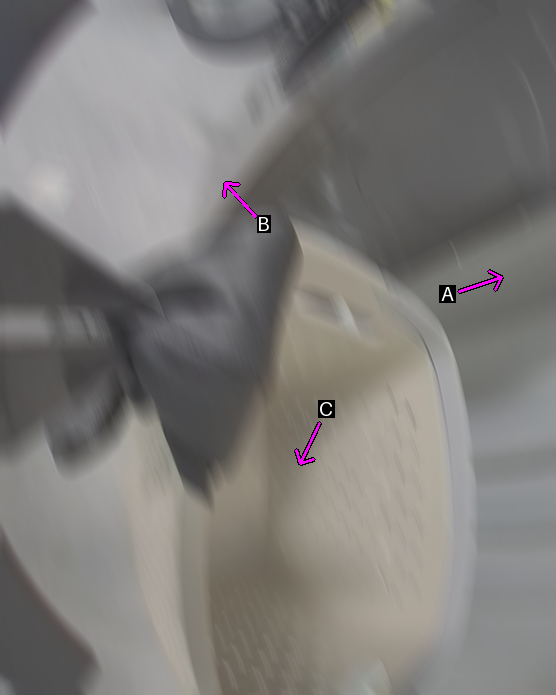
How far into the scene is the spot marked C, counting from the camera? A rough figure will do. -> Its depth is about 14 inches.
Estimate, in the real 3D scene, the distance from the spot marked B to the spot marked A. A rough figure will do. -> It's about 25 inches.
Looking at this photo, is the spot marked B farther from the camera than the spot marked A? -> No.
